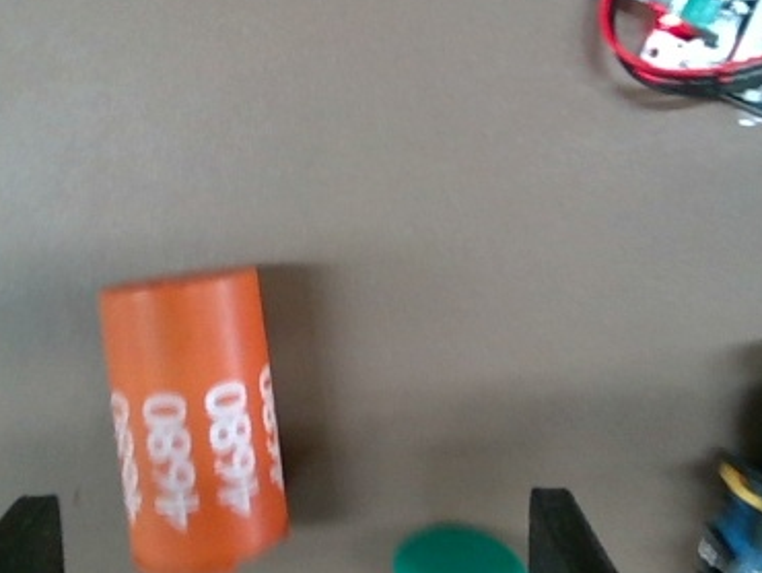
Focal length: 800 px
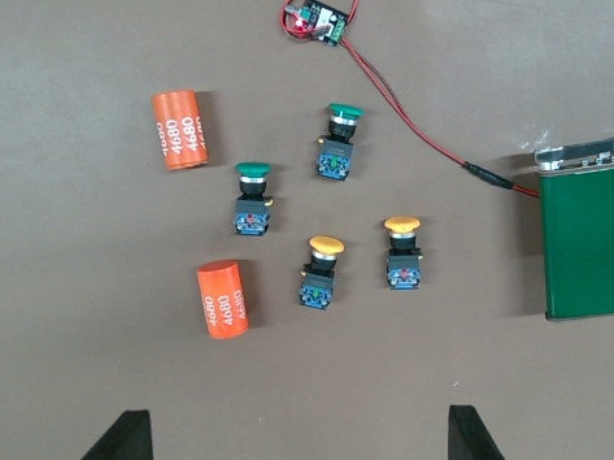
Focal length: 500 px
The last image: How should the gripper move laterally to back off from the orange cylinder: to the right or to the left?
Right.
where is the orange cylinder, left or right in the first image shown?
Left.
